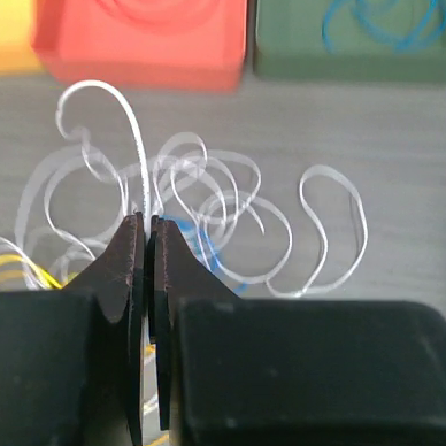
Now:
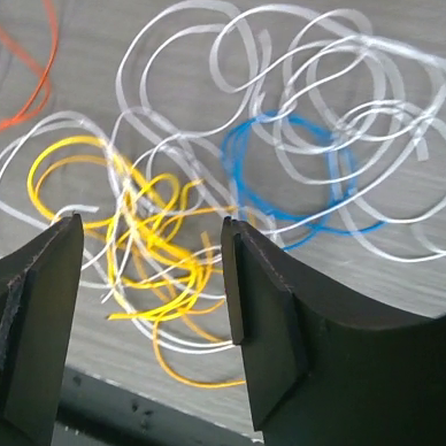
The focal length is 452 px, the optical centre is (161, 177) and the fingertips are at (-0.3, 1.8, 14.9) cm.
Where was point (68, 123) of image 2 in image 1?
out of view
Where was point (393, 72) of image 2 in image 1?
[225, 172]
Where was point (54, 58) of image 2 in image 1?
out of view
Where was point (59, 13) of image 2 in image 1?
out of view
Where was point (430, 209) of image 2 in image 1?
[276, 265]
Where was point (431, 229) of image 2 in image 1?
[280, 281]
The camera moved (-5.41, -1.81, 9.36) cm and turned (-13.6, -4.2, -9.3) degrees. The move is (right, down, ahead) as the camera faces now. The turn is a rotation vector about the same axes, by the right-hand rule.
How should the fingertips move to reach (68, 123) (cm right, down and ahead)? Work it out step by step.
Match in image 1: out of view, so can't triangulate
Depth by eye ≈ 32.4 cm
Right of the camera = (x - centre x) × depth / focal length = (68 - 161) × 32.4 / 452 = -6.7 cm
Down from the camera = (y - centre y) × depth / focal length = (123 - 177) × 32.4 / 452 = -3.9 cm
Offset = (right, down, depth) - fingertips = (-6.7, -3.9, 32.4) - (-0.3, 1.8, 14.9) = (-6.4, -5.7, 17.5) cm
Between the fingers? no
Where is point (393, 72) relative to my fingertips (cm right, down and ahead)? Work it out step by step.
Match in image 1: (225, 172)
Lens distortion: small
Without the rotation = (225, 172) rotated by (13.6, 4.2, 9.3) degrees = (271, 76)
Disparity in x = 271 - 393 = -122 px
Pixels from centre = 271 - 161 = 110 px
Depth = (focal length × move right - pixels from centre × move ahead) / disparity = (452 × (-5.41) - 110 × 9.36) / (-122) = (-2445.32 - 1029.6) / (-122) = -3474.92 / (-122) = 28.5 cm
Right of the camera ≈ 14.8 cm
Down from the camera ≈ -6.7 cm
Offset = (right, down, depth) - fingertips = (14.8, -6.7, 28.5) - (-0.3, 1.8, 14.9) = (15.1, -8.5, 13.6) cm
Between the fingers? no
